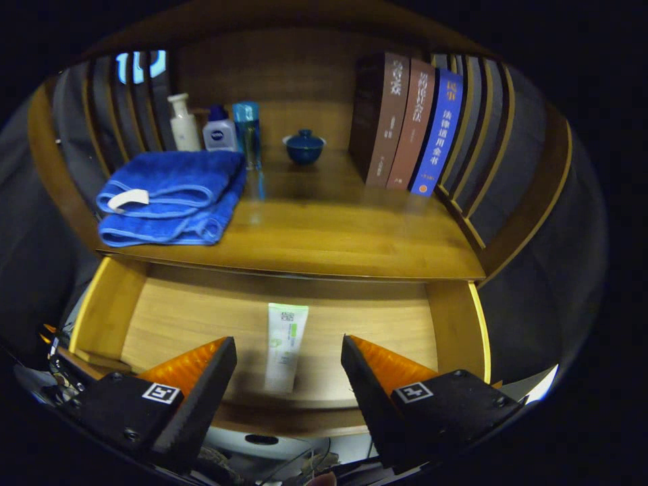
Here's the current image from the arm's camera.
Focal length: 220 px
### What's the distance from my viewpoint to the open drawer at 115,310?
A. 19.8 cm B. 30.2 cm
A

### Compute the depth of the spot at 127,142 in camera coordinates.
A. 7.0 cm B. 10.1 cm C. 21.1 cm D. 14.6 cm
C

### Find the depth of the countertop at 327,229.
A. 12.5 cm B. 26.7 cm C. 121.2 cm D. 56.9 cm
B

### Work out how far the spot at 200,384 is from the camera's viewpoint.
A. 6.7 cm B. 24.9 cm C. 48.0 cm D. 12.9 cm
A

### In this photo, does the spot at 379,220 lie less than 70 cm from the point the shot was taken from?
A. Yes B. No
A

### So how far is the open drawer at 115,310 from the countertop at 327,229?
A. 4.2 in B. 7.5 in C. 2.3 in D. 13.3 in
D

